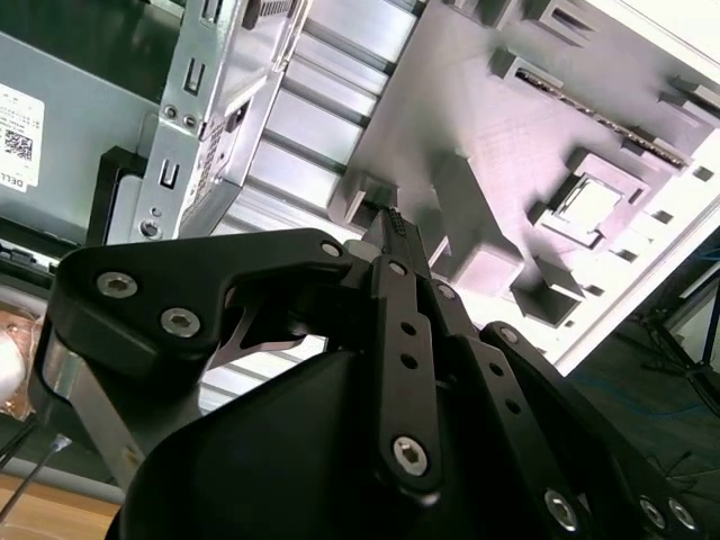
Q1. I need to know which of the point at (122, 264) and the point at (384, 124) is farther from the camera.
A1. point at (384, 124)

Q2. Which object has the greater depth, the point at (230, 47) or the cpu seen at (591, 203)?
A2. cpu seen at (591, 203)

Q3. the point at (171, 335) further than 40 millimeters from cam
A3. yes

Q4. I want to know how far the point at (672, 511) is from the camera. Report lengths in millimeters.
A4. 82

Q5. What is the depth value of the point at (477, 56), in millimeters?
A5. 291

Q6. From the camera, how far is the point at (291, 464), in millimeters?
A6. 64

